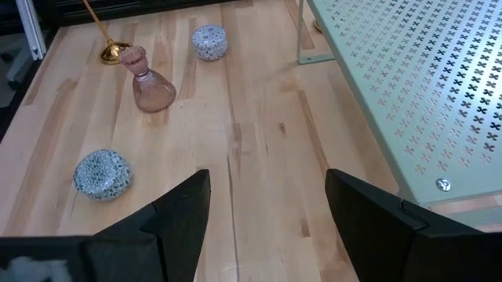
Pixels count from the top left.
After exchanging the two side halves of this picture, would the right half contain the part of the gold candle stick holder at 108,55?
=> yes
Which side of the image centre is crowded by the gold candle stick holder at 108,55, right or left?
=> left
